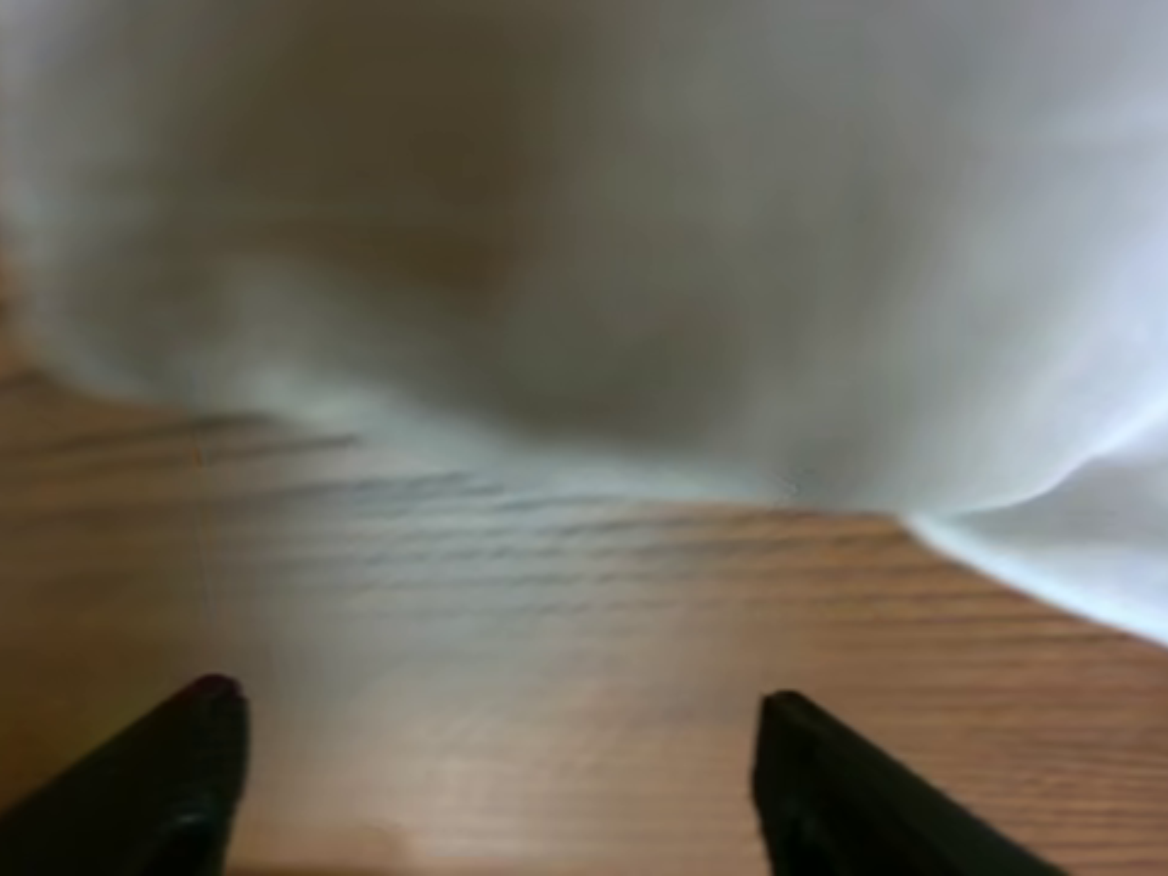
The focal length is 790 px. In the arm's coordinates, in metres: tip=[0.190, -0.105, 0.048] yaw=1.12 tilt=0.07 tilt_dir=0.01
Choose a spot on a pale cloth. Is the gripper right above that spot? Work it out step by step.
Pale cloth: at (813, 254)
Spot straight below the gripper: (492, 462)
Gap right in the image ~ 0.052 m
Gap up in the image ~ 0.040 m
Image right, in the arm's axes = (cos(yaw), sin(yaw)) = (cos(1.12), sin(1.12)) = (0.436, 0.900)
Image up, in the arm's axes = (-sin(yaw), cos(yaw)) = (-0.900, 0.436)
Move = gap right * image right + gap up * image up = 0.052 * (0.436, 0.900) + 0.040 * (-0.900, 0.436) = (-0.013, 0.064) m
Target = tip + move = (0.190, -0.105) + (-0.013, 0.064) = (0.177, -0.041) m
Length of the move = sqrt((-0.013)**2 + 0.064**2) = 0.065 m
Lined up (within 0.02 m)? 0.065 >= 0.02, so no
